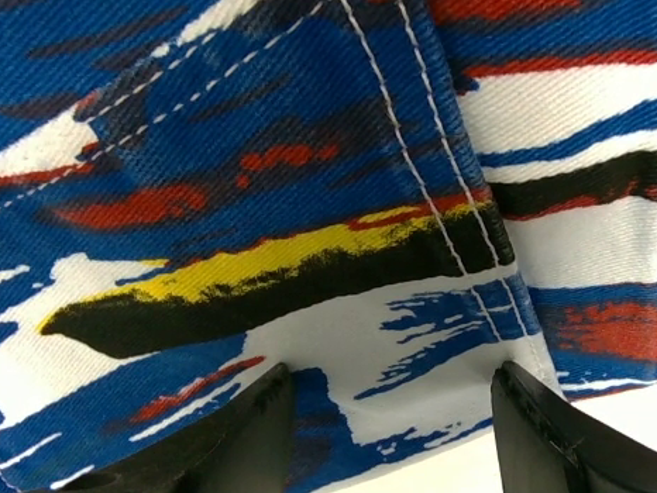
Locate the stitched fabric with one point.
(364,228)
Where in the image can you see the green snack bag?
can't see any green snack bag
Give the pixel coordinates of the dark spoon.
dark spoon not found
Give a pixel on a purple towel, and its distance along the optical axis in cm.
no purple towel visible
